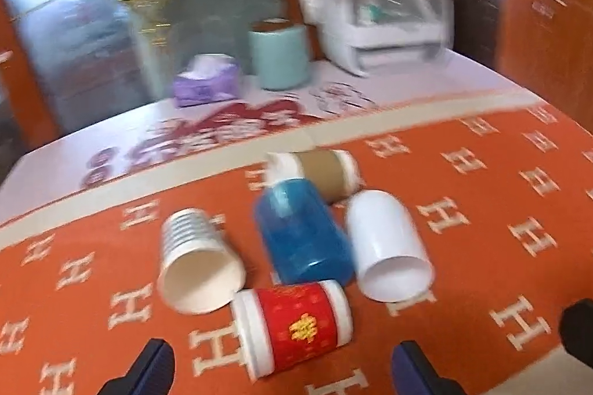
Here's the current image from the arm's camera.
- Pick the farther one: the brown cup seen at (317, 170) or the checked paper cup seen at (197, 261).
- The brown cup
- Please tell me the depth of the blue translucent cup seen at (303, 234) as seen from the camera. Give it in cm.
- 30 cm
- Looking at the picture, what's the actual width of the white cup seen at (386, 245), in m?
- 0.06 m
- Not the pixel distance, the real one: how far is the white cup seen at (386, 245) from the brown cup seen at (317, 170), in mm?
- 127 mm
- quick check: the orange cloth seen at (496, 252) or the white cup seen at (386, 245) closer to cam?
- The white cup
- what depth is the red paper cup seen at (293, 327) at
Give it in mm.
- 243 mm
